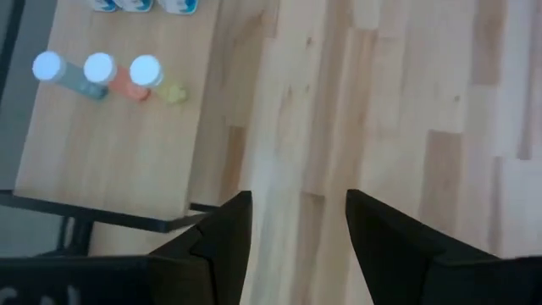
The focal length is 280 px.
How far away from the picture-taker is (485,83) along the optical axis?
392mm

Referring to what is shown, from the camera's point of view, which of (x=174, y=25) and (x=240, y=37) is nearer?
(x=174, y=25)

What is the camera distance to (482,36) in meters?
0.401

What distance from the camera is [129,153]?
28.4 cm

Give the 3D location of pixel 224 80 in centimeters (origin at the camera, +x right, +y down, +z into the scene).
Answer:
(-7.8, -12.1, 43.9)

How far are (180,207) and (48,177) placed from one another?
155mm

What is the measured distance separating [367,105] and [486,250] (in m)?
0.255

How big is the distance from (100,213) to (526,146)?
0.540m

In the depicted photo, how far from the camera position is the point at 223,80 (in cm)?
44.0

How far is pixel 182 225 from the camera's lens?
269 mm

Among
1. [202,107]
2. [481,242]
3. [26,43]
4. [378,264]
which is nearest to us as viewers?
[378,264]

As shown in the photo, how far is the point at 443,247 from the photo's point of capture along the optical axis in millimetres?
61

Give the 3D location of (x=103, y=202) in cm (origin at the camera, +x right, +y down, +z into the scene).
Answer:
(-17.5, 4.9, 28.1)

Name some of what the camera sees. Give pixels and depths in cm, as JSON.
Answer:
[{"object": "shelf board", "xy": [118, 145], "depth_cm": 28.7}]

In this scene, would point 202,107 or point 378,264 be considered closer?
point 378,264

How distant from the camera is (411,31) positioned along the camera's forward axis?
41.4 centimetres

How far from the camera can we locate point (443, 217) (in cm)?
37.8

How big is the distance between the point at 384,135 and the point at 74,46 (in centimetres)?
41.1
